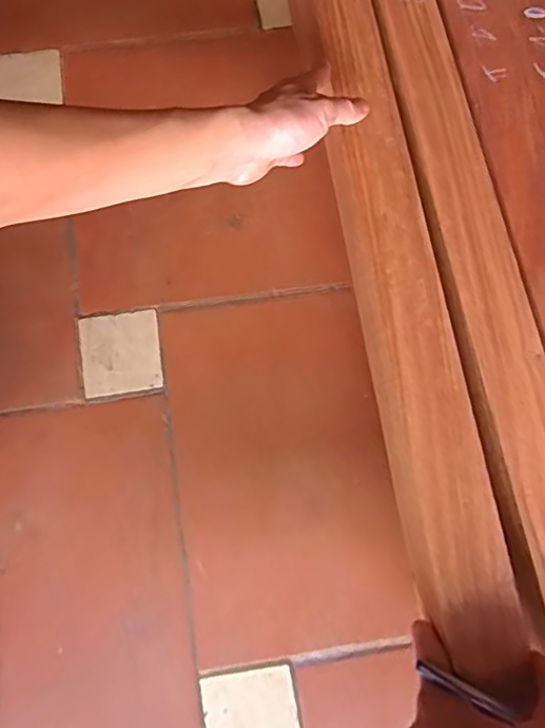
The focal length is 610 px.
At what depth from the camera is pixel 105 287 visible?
0.585 metres

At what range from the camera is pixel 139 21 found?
0.609 m

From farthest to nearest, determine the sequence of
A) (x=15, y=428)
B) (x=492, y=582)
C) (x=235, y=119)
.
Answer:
1. (x=15, y=428)
2. (x=492, y=582)
3. (x=235, y=119)

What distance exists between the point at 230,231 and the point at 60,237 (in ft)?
0.555

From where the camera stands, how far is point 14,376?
0.571 meters

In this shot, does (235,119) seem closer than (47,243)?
Yes

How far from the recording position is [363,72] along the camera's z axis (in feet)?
1.648

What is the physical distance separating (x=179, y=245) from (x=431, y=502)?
0.316 metres

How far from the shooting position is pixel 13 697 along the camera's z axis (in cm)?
55.2

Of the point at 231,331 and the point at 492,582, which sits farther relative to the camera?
the point at 231,331

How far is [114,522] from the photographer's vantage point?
57.2cm

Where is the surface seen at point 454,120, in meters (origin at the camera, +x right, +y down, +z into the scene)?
(0.163, -0.221, 0.531)

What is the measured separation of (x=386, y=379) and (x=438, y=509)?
9.4 cm

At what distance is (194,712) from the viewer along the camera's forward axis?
57.4 centimetres

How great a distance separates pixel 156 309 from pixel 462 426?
28.7 centimetres

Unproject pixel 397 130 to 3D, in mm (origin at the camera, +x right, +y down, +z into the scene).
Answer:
(109, -206, 513)

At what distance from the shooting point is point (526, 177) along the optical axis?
52.7 centimetres

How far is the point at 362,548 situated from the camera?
23.29 inches

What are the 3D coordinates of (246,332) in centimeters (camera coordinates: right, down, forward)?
(-2.8, -3.6, 60.1)

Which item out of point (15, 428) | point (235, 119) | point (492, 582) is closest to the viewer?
point (235, 119)

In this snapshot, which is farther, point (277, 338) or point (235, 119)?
point (277, 338)

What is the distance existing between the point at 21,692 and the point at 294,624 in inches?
8.97

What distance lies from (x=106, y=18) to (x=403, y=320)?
46.3cm
